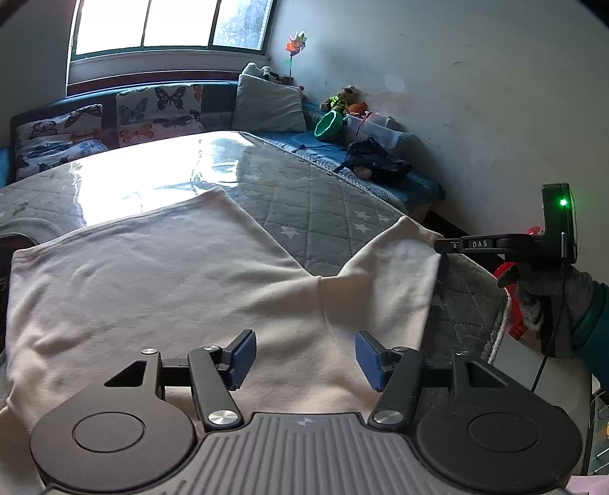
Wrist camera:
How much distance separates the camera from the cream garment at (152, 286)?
Approximately 212 mm
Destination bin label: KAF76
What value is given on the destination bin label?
KAF76
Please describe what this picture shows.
A cream piece of fabric lies spread over a quilted grey surface while a gloved hand at the right holds a black device against it, with a cushioned seat and a window in the background.
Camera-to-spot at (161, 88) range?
Approximately 1366 mm
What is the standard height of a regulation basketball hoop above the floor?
A regulation basketball hoop stands 10 feet, or about 3.05 metres, above the floor.
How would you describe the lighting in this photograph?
Bright daylight enters through the window and reflects strongly off part of the quilted surface, while other areas of the room are dimmer.
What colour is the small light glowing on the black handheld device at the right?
The small light is green.
